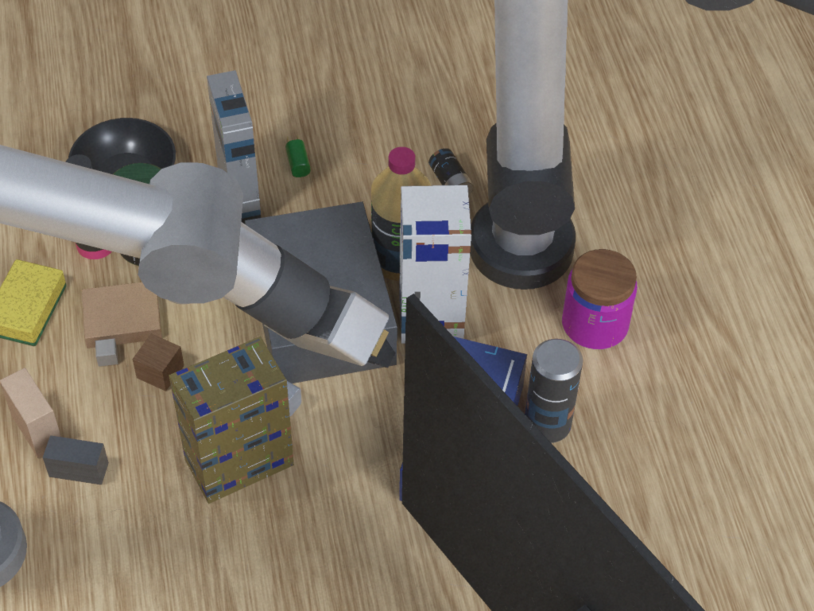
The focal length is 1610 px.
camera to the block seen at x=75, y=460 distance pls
Looking through the camera, the block seen at x=75, y=460 is about 1.72 meters away.
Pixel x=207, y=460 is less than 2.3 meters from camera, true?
yes
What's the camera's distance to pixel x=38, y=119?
Relative to the camera, pixel x=38, y=119 sits at a depth of 2.06 meters.
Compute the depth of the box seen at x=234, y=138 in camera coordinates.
Looking through the camera, the box seen at x=234, y=138 is about 1.83 meters away.
